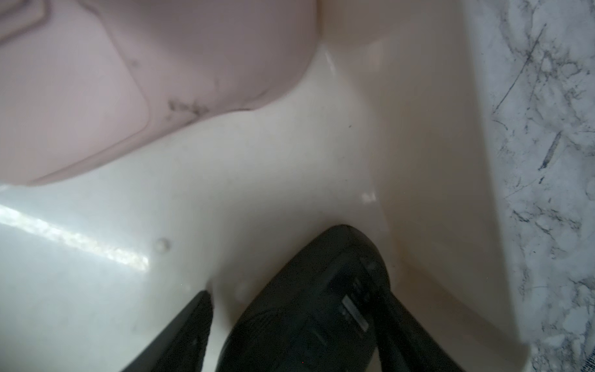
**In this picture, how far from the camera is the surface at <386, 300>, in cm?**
8.7 cm

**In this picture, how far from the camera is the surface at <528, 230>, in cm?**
26.9 cm

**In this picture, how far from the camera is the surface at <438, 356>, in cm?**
6.6 cm

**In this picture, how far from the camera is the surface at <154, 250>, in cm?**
8.3 cm

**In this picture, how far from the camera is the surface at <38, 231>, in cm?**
7.0 cm

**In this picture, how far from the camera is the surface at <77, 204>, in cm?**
7.2 cm

